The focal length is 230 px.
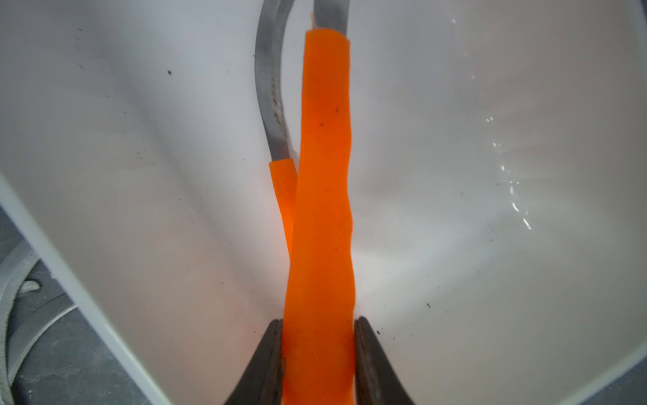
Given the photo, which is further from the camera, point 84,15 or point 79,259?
point 84,15

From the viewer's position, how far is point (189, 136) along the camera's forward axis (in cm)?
14.4

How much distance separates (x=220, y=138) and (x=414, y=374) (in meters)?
0.194

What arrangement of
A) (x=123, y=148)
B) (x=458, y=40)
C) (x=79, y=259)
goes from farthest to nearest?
(x=458, y=40) > (x=123, y=148) > (x=79, y=259)

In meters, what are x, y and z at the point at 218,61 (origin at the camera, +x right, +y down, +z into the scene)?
(-0.062, -0.081, 0.141)

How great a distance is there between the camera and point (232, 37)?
0.140 metres

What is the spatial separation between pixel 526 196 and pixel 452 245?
5.7 cm

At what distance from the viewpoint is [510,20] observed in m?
0.125

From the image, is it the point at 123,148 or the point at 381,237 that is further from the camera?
the point at 381,237

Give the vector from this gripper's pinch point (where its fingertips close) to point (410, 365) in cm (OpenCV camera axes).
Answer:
(6.4, 5.4, 6.2)

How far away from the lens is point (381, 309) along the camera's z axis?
174 millimetres

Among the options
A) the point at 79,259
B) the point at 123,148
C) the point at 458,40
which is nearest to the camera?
the point at 79,259

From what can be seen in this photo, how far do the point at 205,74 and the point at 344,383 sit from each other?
166mm

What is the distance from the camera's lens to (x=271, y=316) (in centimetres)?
16.3

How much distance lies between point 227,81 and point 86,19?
78 millimetres

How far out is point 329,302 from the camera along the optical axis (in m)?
0.077

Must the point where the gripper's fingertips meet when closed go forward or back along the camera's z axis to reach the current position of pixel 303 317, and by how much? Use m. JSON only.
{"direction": "back", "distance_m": 0.019}

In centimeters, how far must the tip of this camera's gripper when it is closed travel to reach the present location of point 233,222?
8.9

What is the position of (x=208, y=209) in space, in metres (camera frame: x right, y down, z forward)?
(-0.072, 0.004, 0.149)

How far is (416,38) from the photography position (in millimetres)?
149

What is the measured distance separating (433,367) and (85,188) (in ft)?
0.709

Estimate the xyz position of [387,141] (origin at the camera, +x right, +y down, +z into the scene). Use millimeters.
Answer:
(48, -39, 157)

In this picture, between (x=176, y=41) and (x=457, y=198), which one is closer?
(x=176, y=41)

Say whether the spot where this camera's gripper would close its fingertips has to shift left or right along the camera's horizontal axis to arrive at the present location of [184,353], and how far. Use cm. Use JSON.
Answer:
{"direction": "left", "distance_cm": 6.6}

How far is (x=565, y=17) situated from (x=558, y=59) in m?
0.017

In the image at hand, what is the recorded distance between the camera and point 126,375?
0.168 metres

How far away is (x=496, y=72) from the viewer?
0.468ft
